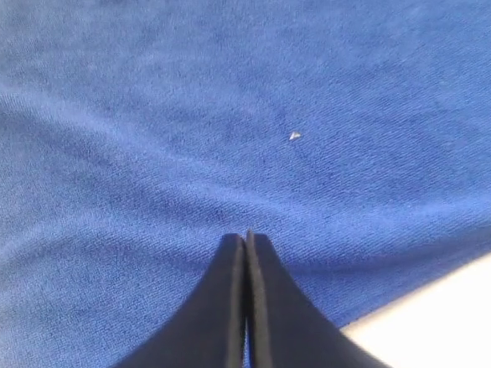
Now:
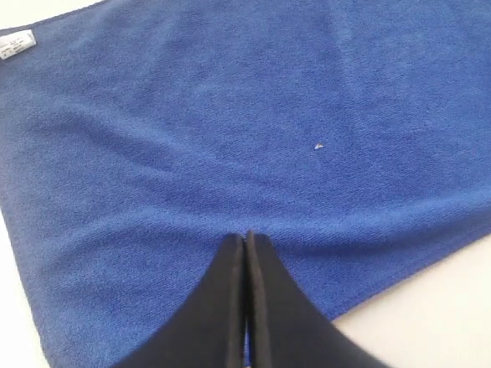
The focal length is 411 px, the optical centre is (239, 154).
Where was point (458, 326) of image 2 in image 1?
out of view
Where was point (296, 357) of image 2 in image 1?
on the gripper
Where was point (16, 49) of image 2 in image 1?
out of view
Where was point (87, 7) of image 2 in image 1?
out of view
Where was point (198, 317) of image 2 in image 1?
on the gripper
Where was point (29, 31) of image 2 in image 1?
out of view
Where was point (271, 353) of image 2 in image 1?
on the gripper
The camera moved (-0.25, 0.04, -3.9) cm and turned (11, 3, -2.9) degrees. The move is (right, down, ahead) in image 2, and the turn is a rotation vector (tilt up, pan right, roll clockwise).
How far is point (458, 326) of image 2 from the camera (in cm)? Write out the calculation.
Same point in image 1: out of view, so can't triangulate
Depth ≈ 22.4 cm
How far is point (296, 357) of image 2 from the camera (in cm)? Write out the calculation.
Same point in image 1: it moves with the camera, so can't triangulate
Depth ≈ 6.2 cm
